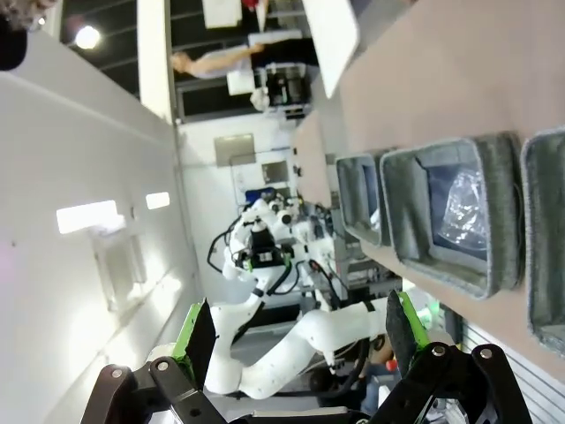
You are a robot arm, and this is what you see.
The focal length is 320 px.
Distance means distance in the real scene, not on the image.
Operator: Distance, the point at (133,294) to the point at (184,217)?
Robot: approximately 2.62 metres
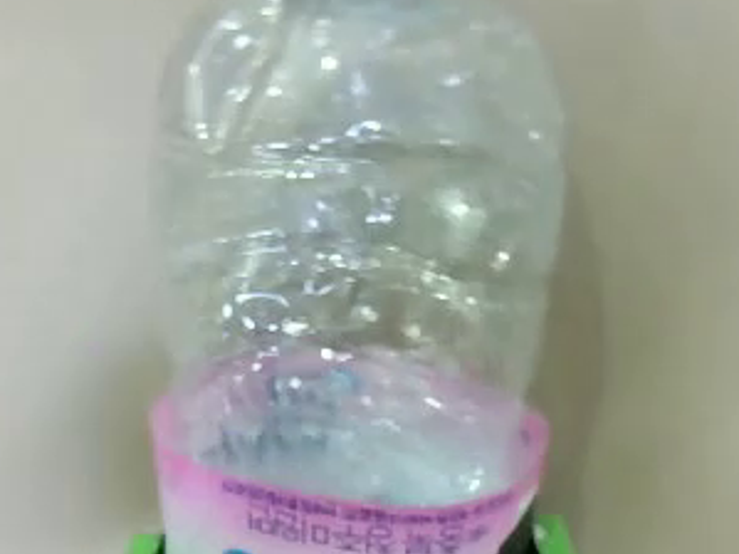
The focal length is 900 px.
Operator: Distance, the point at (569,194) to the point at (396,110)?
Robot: approximately 0.04 metres
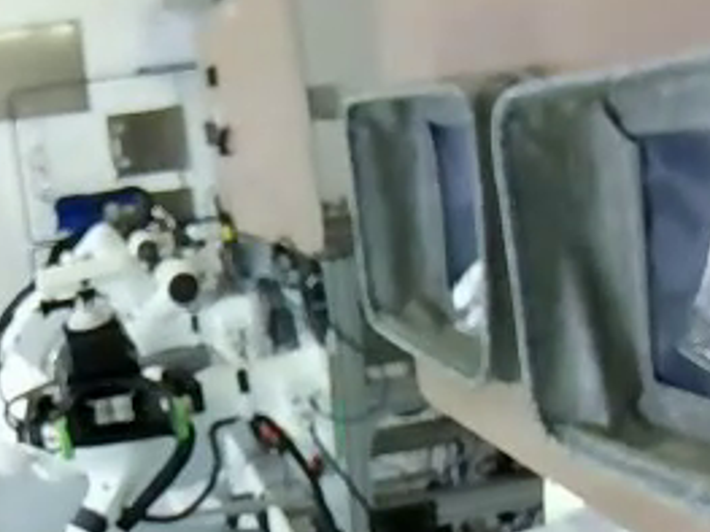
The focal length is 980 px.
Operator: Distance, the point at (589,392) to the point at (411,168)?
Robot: approximately 0.40 metres
